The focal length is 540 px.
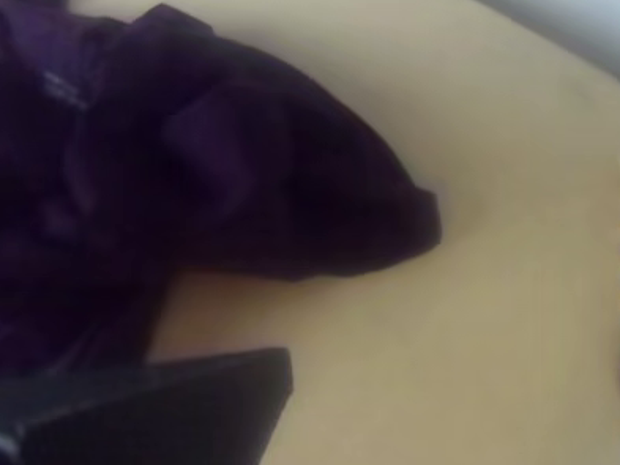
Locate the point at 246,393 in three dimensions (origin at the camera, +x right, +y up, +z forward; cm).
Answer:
(-1.1, -2.6, 8.8)

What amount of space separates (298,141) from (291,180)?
2.6cm

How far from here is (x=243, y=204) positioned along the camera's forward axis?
0.968ft

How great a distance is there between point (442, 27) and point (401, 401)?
0.307 meters

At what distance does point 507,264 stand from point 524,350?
2.40 inches

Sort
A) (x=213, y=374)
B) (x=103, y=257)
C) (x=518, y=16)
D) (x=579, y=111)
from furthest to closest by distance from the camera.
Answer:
(x=518, y=16) → (x=579, y=111) → (x=103, y=257) → (x=213, y=374)

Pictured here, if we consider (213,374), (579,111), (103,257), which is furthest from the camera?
(579,111)

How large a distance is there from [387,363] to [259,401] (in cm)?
24.2

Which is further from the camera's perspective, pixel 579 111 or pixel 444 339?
pixel 579 111

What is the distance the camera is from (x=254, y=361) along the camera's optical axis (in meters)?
0.093

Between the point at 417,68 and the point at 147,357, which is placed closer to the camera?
the point at 147,357

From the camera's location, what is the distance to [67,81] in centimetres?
37.1

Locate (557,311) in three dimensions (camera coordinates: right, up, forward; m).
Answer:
(0.165, -0.055, 0.336)

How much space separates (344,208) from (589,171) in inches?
8.12

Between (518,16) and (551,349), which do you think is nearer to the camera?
(551,349)

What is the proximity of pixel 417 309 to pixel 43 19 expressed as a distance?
1.301 ft

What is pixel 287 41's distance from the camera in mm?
417

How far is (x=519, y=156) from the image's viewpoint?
38.2 centimetres

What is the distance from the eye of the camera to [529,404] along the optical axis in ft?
1.022

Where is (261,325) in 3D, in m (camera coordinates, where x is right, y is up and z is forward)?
(-0.031, -0.057, 0.332)

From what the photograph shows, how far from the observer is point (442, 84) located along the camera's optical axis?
0.405 m

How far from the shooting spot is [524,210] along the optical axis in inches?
14.35

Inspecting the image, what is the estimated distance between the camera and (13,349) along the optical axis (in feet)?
0.936
